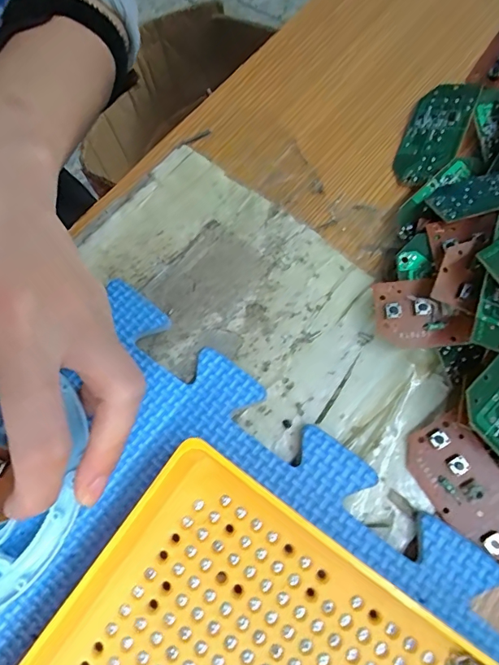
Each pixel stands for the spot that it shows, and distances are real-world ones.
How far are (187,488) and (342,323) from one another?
0.099 meters

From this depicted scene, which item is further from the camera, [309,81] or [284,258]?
[309,81]

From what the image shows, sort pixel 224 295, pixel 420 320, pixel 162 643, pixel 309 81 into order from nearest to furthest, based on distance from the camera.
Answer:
pixel 162 643, pixel 420 320, pixel 224 295, pixel 309 81

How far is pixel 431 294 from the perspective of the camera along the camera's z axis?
0.183 meters

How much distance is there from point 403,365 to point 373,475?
0.051m

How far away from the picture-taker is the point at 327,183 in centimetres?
23.3

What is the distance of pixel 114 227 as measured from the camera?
0.749 ft

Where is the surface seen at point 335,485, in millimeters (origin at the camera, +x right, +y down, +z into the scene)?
(34, 60, 177)

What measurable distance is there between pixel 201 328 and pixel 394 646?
5.56 inches

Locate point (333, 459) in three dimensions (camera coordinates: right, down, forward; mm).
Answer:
(34, 51, 181)

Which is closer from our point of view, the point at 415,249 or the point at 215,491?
the point at 215,491

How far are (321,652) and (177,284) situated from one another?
15.7cm

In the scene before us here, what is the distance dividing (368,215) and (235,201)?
68 mm

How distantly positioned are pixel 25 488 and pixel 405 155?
22.7cm

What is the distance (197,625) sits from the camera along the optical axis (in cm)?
15.5

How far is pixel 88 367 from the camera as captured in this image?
0.148 m

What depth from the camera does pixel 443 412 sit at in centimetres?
19.0

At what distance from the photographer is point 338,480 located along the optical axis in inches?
7.01

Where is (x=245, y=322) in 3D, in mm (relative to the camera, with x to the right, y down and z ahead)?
(-2, -5, 211)

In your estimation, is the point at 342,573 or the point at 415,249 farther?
the point at 415,249

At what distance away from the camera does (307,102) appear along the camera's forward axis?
25.2cm

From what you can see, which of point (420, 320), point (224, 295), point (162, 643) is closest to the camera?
point (162, 643)

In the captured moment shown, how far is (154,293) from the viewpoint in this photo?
21.8cm
